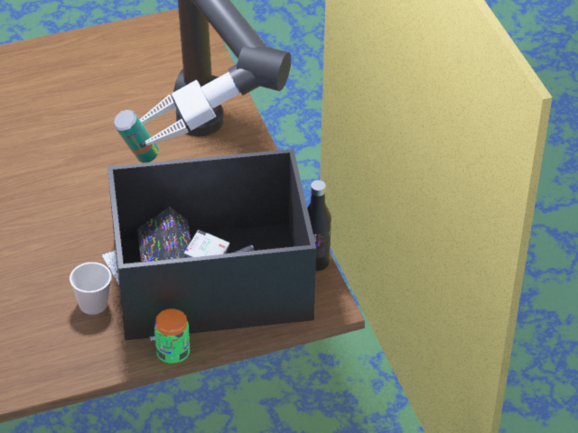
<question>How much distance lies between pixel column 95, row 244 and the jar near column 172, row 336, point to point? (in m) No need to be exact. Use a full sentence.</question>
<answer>The direct distance between pixel column 95, row 244 and the jar near column 172, row 336 works out to 0.4m.</answer>
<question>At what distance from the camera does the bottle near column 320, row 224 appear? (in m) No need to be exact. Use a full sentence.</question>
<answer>Along the camera's viewing axis, the bottle near column 320, row 224 is 3.5m out.</answer>
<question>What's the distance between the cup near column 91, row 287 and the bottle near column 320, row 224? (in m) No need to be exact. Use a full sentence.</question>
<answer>The real-world distance between the cup near column 91, row 287 and the bottle near column 320, row 224 is approximately 0.5m.</answer>
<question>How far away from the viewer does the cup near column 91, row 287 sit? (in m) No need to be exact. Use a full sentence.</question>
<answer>The cup near column 91, row 287 is at a depth of 3.6m.</answer>
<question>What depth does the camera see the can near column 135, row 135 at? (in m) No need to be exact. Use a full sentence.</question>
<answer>In camera coordinates, the can near column 135, row 135 has a depth of 3.5m.</answer>
